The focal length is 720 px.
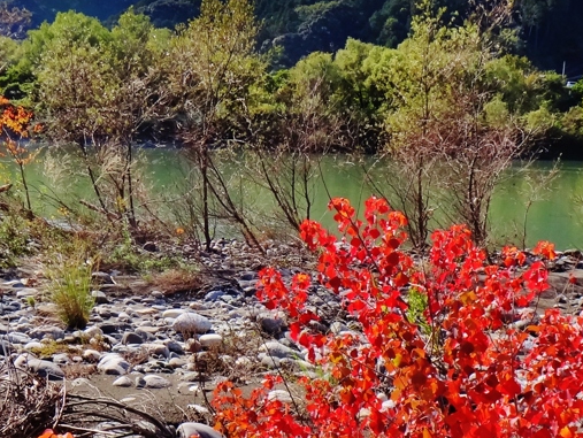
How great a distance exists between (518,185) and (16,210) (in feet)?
43.0

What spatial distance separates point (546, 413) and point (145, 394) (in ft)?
10.2

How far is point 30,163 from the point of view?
14561 mm

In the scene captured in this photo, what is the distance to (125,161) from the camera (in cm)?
1162

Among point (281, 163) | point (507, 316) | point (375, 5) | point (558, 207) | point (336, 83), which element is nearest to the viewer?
point (507, 316)

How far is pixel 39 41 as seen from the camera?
137 feet

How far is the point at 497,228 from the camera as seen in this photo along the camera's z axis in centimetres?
1405

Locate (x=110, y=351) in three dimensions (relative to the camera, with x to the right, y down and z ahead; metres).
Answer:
(-1.49, 1.09, 5.80)

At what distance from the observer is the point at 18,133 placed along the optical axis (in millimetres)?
13548

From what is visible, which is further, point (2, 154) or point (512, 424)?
point (2, 154)

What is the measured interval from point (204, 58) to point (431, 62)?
3.63 meters

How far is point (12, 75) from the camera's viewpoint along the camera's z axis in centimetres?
2269

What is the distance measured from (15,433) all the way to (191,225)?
834 cm

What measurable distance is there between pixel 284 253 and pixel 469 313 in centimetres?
875

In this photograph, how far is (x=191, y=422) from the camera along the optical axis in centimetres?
403

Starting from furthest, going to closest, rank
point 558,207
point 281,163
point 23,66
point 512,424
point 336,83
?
point 336,83, point 23,66, point 558,207, point 281,163, point 512,424

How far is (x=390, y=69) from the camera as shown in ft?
49.7

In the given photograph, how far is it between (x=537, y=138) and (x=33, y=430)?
9.93 meters

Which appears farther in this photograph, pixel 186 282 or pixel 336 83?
pixel 336 83

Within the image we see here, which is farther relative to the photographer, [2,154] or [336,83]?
[336,83]

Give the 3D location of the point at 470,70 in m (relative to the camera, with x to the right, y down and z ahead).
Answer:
(2.67, -2.19, 11.24)

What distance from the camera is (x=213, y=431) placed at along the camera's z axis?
12.8 ft

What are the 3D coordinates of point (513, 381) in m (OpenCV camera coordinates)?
(0.64, 0.47, 2.08)
